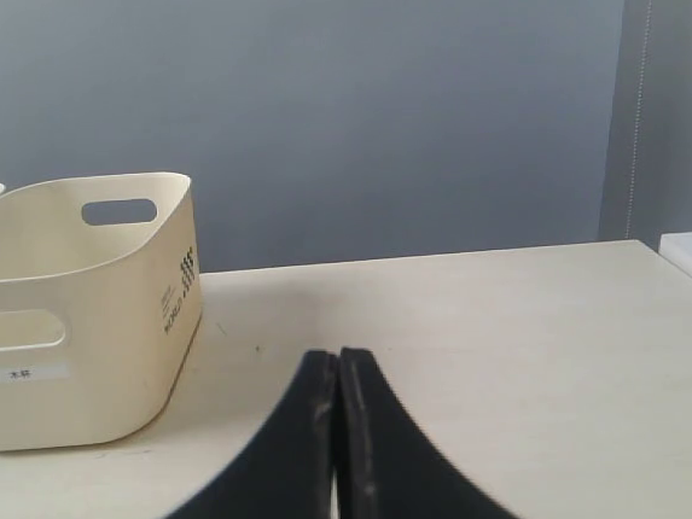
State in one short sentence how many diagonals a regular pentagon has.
A regular pentagon has five diagonals.
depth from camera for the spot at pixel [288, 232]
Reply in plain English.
Maybe 39.6in.
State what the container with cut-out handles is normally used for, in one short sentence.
It is normally used for storing and carrying small items.
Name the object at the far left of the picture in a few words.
A cream storage basket
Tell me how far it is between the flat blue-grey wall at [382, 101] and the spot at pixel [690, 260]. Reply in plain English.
Somewhere around 19.3in.
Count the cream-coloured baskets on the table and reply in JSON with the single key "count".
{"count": 1}
